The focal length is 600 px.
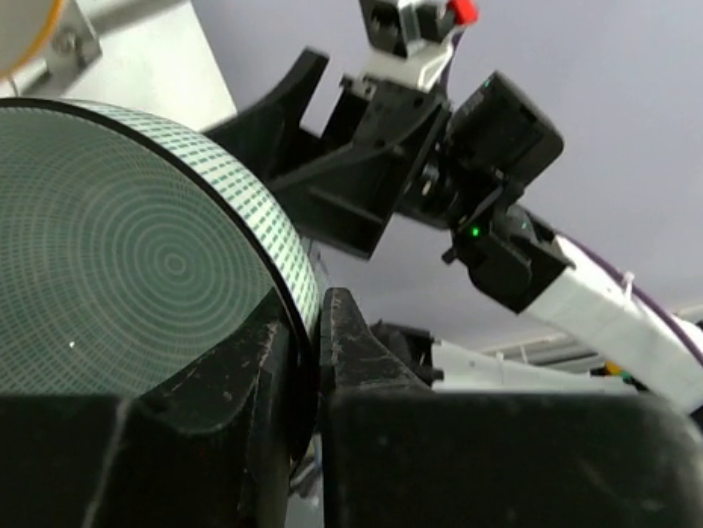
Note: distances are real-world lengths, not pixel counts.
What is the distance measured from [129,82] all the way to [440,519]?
0.463 m

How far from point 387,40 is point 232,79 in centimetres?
35.2

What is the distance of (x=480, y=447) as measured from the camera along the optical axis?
0.108ft

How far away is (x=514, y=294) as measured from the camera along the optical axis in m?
0.453

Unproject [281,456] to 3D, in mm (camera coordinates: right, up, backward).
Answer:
(-12, -32, -100)

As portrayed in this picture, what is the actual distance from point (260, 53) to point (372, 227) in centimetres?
40.9

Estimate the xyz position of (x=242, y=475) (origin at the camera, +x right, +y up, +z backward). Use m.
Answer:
(-0.011, -0.022, -0.063)

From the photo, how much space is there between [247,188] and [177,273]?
0.173 feet

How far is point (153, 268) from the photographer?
0.164m

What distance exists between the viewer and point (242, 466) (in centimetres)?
6.3

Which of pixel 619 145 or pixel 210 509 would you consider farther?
pixel 619 145

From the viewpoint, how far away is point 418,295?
853 millimetres

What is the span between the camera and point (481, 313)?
86.5 cm

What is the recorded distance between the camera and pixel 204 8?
0.636m

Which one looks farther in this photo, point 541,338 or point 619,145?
point 541,338

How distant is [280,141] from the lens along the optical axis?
40.0 cm

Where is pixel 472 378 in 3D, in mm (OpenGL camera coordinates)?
(104, -99, -522)

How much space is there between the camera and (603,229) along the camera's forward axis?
0.765 m

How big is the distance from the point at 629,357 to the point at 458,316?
14.96 inches

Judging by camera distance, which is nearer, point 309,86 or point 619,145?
point 309,86

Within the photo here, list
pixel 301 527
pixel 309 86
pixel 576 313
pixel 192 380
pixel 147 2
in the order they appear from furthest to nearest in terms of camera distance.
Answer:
pixel 301 527 → pixel 576 313 → pixel 309 86 → pixel 147 2 → pixel 192 380

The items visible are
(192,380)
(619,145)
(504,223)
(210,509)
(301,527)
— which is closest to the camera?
(210,509)
